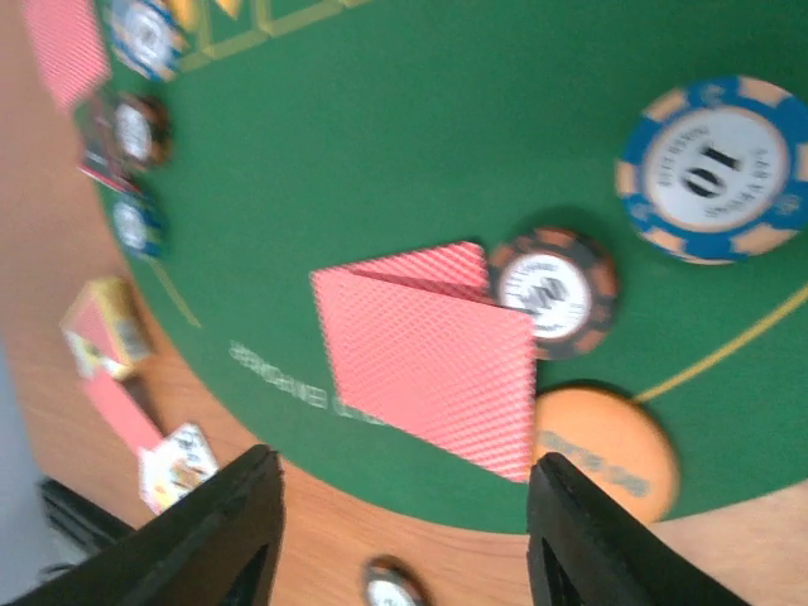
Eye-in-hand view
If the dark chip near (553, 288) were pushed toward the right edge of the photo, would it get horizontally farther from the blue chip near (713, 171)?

no

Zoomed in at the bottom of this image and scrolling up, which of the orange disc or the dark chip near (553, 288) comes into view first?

the orange disc

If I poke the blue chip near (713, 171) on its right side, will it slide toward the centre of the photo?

yes

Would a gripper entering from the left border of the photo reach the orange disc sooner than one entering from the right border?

no

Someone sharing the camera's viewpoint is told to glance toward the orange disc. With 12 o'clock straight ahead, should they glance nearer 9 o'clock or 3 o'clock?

3 o'clock

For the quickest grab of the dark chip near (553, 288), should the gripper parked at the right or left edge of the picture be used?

right

